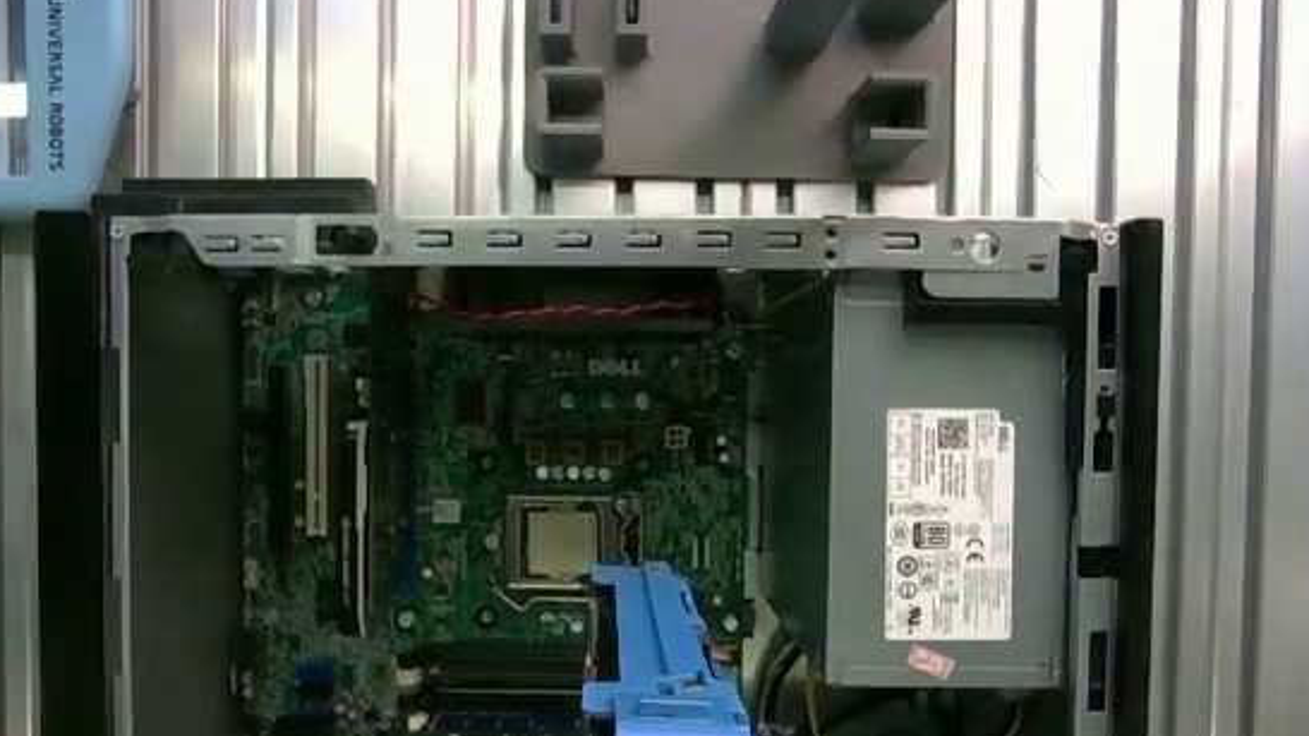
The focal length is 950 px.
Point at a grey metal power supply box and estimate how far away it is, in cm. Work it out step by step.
Pixel: (938, 495)
Edge pixels: (943, 274), (943, 679)
Apparent span = 679 - 274 = 405 px
Physical span ≈ 13.4 cm
Depth = focal length · physical span / apparent span = 950 · 13.4 / 405 = 31.4 cm
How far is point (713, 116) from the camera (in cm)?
46.2
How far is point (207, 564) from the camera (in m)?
0.409
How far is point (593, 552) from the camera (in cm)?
45.3
